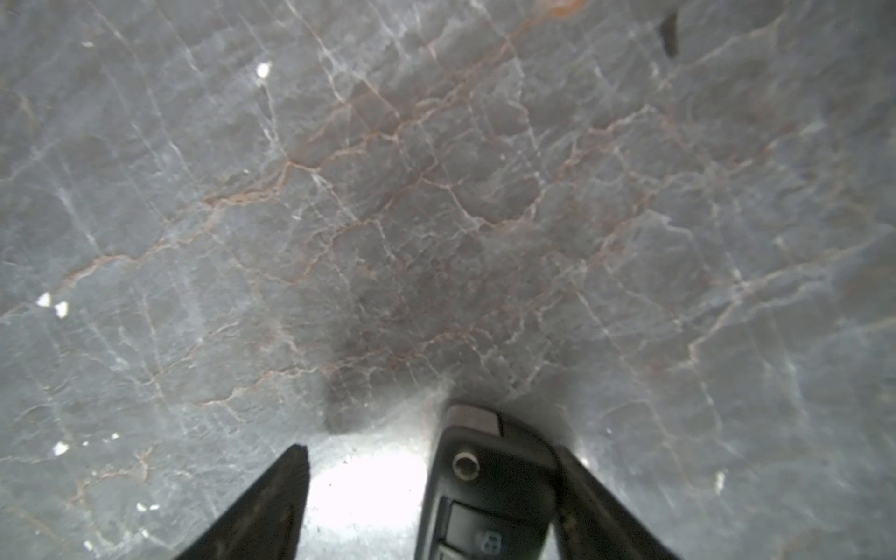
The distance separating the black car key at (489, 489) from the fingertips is 24 millimeters.
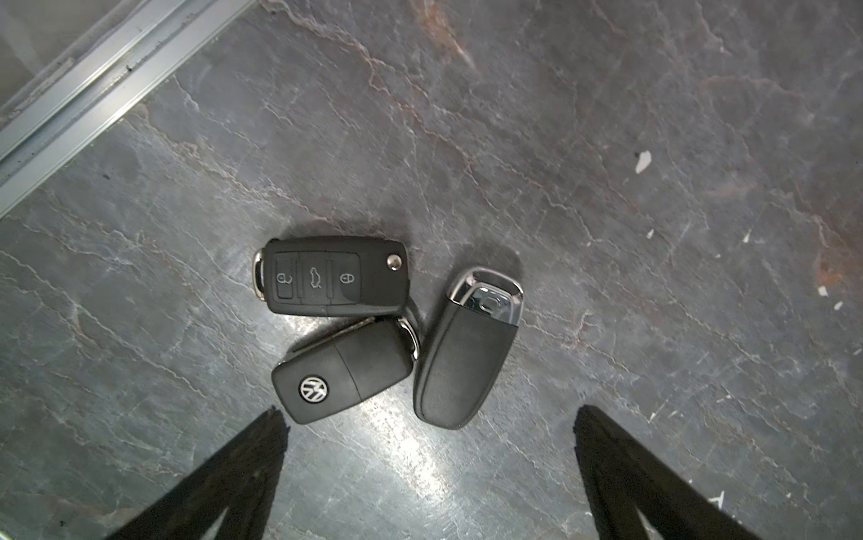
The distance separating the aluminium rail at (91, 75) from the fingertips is 191 millimeters.
